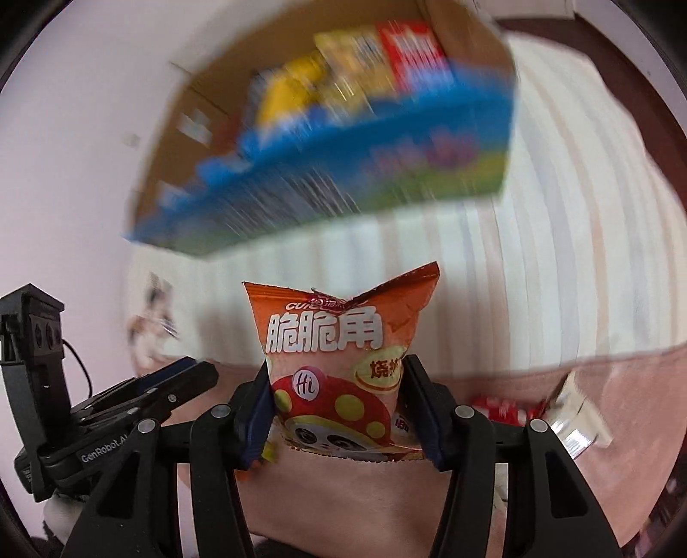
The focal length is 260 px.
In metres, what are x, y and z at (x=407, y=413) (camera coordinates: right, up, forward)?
(0.024, -0.046, 0.087)

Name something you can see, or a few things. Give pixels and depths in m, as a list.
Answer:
- box [344,185]: 0.161 m
- orange snack bag [335,339]: 0.085 m

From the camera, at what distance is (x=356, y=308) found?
8.8 cm

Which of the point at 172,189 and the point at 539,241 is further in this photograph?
the point at 172,189

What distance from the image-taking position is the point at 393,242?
0.205 meters

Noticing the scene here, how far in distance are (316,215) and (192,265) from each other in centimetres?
21.9

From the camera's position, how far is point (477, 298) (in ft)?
0.577

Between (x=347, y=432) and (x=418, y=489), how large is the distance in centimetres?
18.1

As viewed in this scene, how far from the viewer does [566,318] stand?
142 millimetres

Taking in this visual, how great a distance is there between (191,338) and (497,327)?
36.1 cm

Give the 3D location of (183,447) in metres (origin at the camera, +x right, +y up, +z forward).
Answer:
(-0.047, -0.047, 0.057)

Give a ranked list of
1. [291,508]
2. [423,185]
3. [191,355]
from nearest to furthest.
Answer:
[423,185] < [291,508] < [191,355]

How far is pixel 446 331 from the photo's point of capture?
0.185 m

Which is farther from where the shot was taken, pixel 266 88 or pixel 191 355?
pixel 191 355

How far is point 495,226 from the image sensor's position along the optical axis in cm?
17.0

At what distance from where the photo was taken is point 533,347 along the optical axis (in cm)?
15.4

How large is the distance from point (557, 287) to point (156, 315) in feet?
1.780

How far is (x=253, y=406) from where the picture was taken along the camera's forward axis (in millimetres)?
76
